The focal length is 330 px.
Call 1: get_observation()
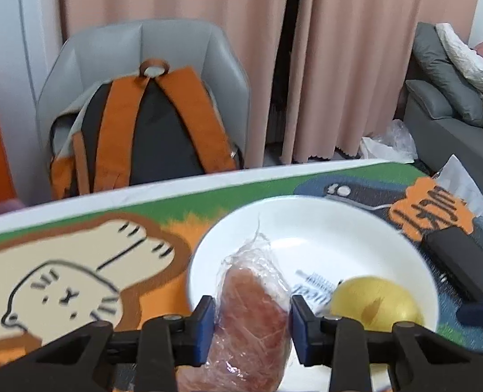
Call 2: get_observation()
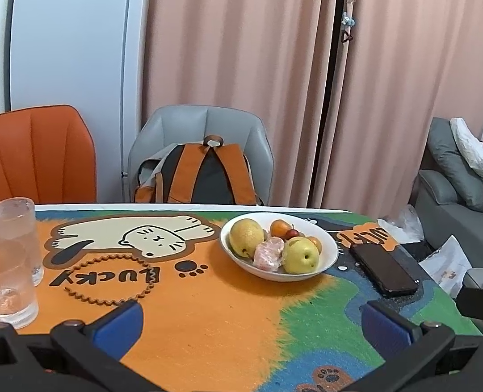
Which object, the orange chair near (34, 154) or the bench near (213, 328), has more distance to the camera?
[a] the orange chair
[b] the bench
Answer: [a]
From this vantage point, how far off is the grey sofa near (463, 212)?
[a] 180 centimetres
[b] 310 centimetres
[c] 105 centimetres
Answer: [a]
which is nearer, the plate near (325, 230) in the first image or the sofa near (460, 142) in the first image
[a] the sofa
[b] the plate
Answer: [b]
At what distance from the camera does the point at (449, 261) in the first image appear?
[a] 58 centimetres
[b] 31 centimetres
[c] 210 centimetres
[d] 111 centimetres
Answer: [b]
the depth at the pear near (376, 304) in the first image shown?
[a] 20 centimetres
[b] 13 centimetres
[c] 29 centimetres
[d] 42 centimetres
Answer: [a]
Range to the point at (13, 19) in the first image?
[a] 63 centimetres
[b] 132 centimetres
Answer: [a]
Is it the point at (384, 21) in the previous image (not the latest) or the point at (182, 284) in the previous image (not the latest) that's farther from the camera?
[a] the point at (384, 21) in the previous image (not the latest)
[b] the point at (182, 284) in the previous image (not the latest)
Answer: [a]
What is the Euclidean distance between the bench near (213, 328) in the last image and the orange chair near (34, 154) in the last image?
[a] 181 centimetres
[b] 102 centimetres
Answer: [b]
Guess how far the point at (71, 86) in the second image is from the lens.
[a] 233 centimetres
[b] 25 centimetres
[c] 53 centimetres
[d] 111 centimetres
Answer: [d]
